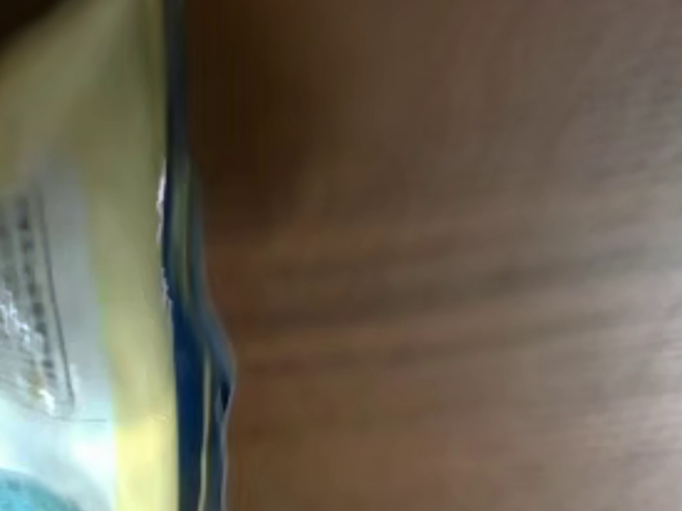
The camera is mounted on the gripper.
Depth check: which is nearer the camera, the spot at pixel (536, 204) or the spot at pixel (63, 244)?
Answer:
The spot at pixel (63, 244)
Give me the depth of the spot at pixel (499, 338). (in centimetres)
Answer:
Approx. 14.6 centimeters
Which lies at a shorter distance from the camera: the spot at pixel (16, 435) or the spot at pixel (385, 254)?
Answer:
The spot at pixel (16, 435)
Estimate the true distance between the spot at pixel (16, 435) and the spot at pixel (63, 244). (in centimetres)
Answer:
Approx. 3.5 centimeters
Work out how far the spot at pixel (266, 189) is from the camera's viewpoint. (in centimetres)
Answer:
Approx. 13.4 centimeters
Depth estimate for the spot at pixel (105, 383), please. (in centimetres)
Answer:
Approx. 10.6 centimeters
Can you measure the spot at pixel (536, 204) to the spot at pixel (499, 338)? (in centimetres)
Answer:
Approx. 2.6 centimeters
